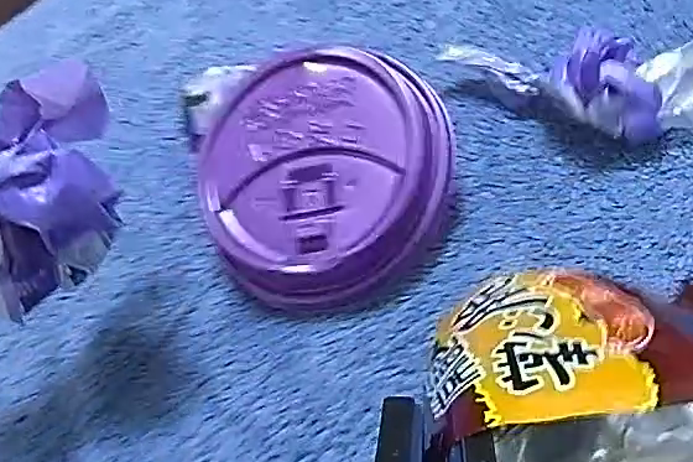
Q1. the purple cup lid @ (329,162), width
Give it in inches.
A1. 3.0 inches

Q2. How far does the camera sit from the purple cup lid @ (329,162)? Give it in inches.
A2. 8.7 inches

